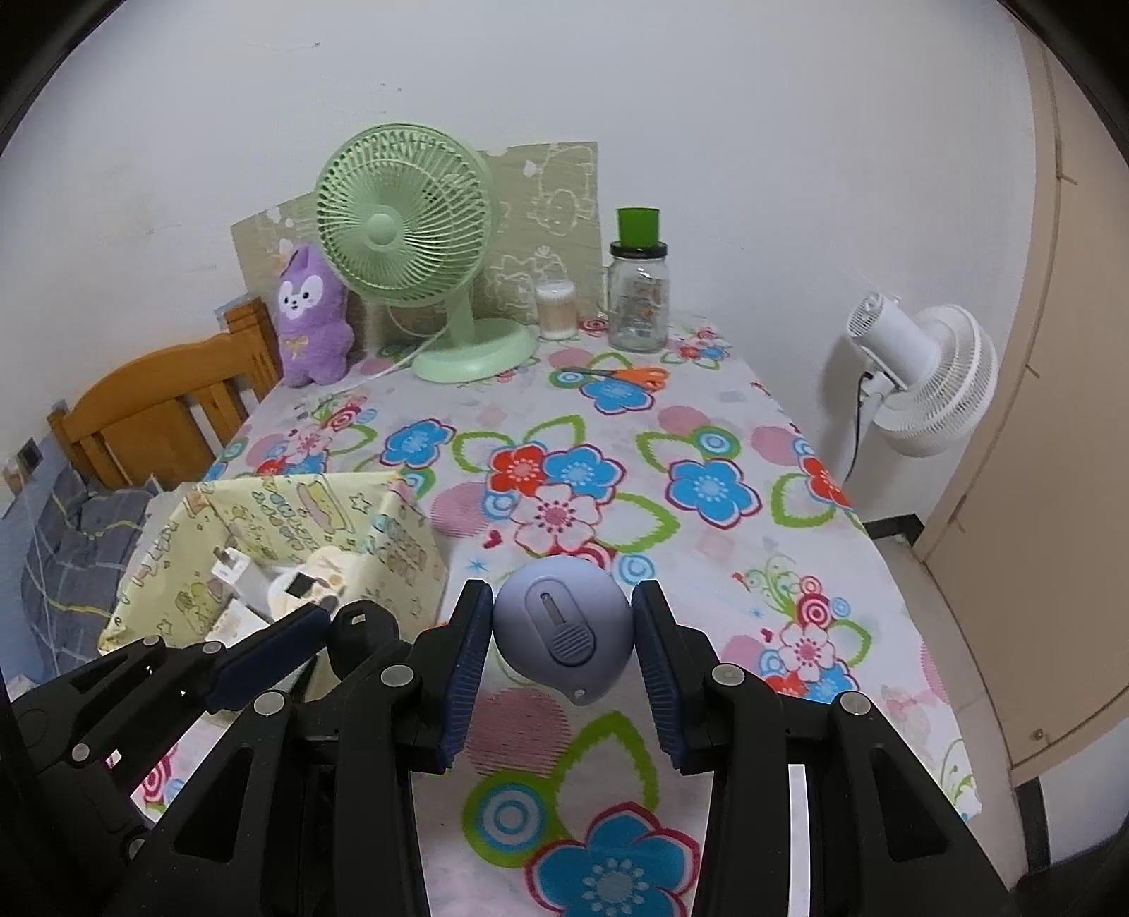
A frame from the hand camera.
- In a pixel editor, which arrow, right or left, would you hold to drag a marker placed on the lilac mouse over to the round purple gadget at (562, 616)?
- right
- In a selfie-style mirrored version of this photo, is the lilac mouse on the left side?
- no
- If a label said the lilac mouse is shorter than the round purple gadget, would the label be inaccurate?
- yes
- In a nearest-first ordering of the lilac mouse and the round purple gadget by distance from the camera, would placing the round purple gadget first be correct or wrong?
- correct
